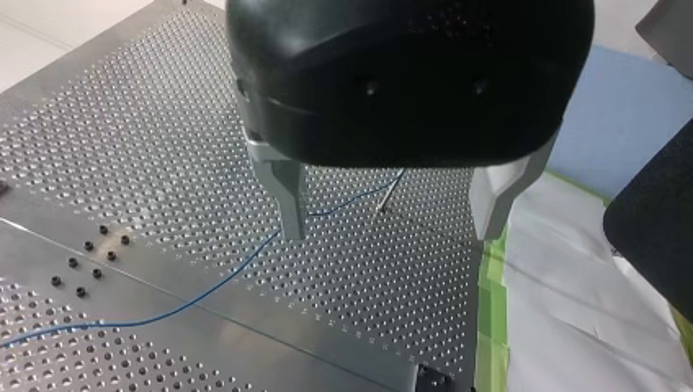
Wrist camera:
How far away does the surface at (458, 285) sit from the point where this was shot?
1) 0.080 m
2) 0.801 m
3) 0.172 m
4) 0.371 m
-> 2
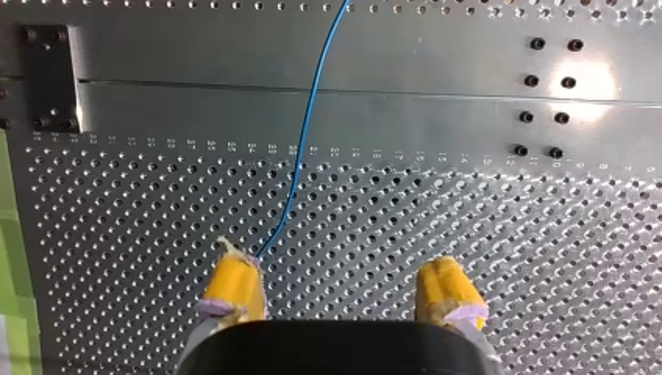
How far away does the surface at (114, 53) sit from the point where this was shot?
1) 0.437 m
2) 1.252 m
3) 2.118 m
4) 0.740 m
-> 1
